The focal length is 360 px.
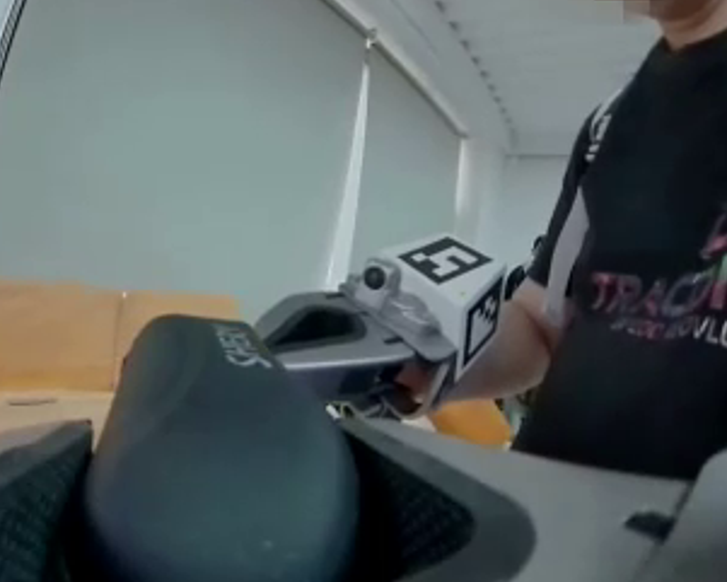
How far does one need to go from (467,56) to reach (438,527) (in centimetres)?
351.5

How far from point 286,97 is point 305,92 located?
16.3cm

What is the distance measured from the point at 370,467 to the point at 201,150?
51.30 inches

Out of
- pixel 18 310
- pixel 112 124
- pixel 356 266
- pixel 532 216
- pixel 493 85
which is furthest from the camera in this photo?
pixel 532 216

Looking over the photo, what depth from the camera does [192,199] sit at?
1.135m

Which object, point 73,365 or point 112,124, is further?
point 112,124

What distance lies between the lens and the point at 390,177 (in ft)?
7.944

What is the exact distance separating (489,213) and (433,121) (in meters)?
1.212

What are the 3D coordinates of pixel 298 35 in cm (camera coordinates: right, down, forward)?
(-23.1, -125.5, 154.9)

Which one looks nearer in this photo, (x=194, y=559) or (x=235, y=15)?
(x=194, y=559)

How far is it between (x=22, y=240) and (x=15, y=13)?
66.5 centimetres

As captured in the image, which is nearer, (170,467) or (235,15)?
(170,467)

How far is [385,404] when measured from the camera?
0.252 metres

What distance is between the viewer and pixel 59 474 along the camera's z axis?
6.3cm

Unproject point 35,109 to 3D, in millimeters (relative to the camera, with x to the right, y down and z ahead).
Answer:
(-826, -487, 614)

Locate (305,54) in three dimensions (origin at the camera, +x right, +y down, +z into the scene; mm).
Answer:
(-211, -1173, 1608)

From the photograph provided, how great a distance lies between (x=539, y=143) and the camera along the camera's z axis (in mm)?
3869

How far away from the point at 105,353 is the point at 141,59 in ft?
3.117

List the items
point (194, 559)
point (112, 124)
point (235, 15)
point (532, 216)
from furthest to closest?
point (532, 216), point (235, 15), point (112, 124), point (194, 559)

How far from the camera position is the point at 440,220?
3293 mm

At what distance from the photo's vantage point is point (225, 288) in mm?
1328

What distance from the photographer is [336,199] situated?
1.927 meters

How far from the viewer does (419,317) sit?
25.2 centimetres
